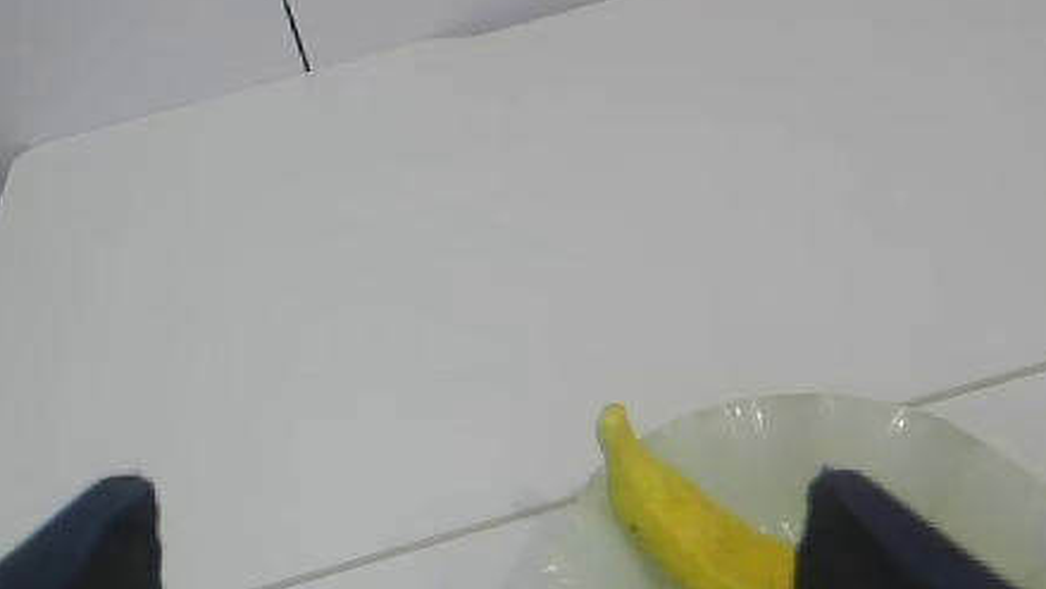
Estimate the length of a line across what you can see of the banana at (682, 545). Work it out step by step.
Actual span ≈ 3.7 cm
Edge pixels: (664, 568), (717, 504)
Apparent span = √((717 - 664)² + (568 - 504)²) = 83 px
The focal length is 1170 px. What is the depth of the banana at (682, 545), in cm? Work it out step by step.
Depth = focal length × actual span / apparent span = 1170 × 3.7 / 83 = 52.2 cm
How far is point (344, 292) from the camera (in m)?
0.808
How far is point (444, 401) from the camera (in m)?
0.693
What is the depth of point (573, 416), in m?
0.660
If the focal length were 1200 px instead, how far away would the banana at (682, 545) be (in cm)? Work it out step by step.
Depth = focal length × actual span / apparent span = 1200 × 3.7 / 83 = 53.5 cm
